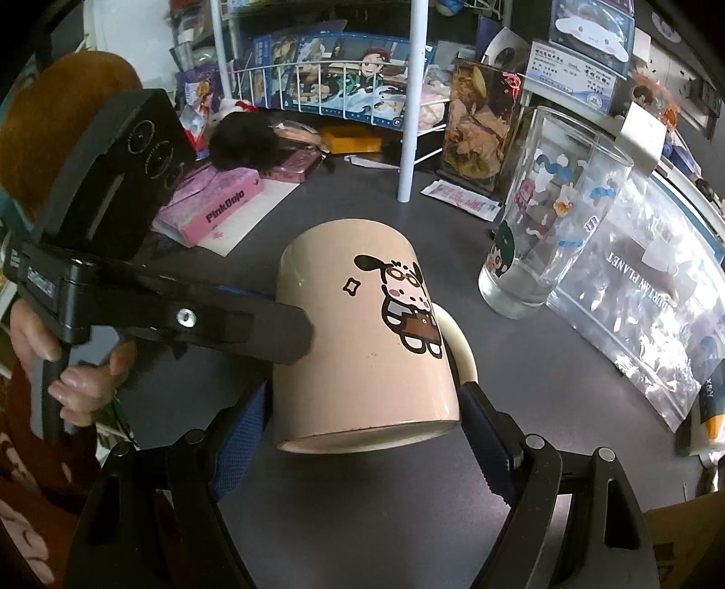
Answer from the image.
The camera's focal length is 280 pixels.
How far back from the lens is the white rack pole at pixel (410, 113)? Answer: 7.4 in
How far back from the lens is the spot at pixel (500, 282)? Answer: 6.8 in
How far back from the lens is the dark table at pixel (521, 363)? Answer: 6.7 in
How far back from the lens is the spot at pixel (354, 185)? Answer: 11.2 in
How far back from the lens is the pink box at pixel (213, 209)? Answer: 9.1 in
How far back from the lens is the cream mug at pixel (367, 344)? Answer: 3.5 in
